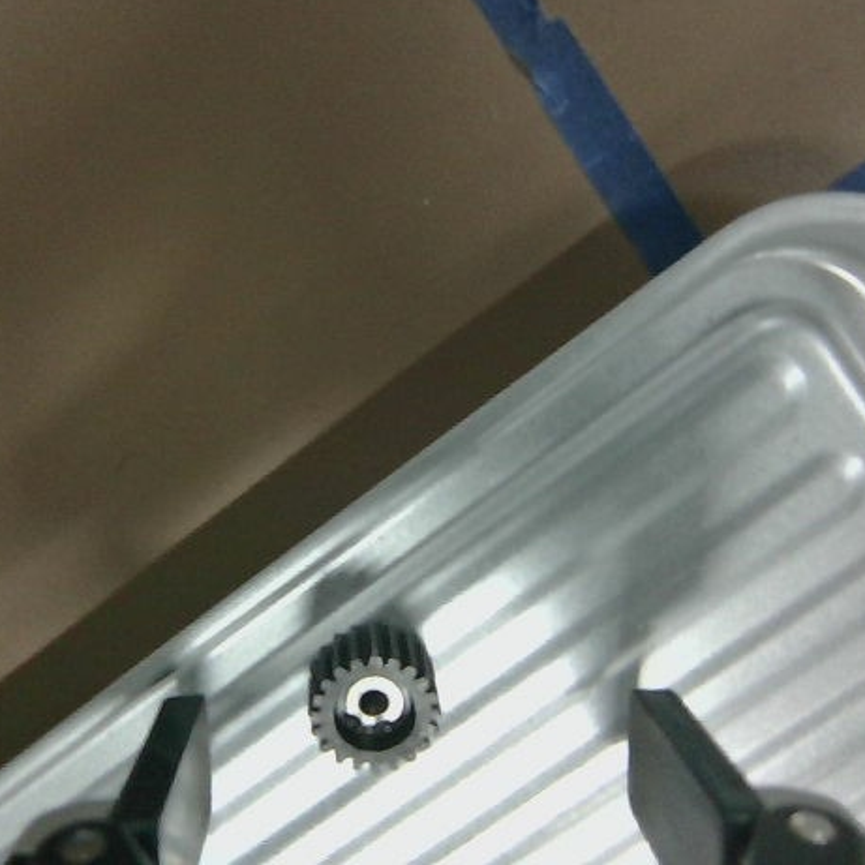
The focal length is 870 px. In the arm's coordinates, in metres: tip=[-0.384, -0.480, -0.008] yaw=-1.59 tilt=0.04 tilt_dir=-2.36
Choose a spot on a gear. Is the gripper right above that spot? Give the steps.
Gear: pixel (374, 697)
Spot straight below the gripper: (415, 728)
Gap right in the image ≈ -0.008 m
Gap up in the image ≈ 0.014 m
Image right, in the arm's axes = (cos(yaw), sin(yaw)) = (cos(-1.59), sin(-1.59)) = (-0.019, -1.000)
Image up, in the arm's axes = (-sin(yaw), cos(yaw)) = (1.000, -0.019)
Move = gap right × image right + gap up × image up = -0.008 × (-0.019, -1.000) + 0.014 × (1.000, -0.019) = (0.014, 0.008) m
Goal = tip + move = (-0.384, -0.480) + (0.014, 0.008) = (-0.370, -0.472) m
Distance to move = √(0.014² + 0.008²) = 0.016 m
Lined up (within 0.02 m)? 0.016 < 0.02, so yes
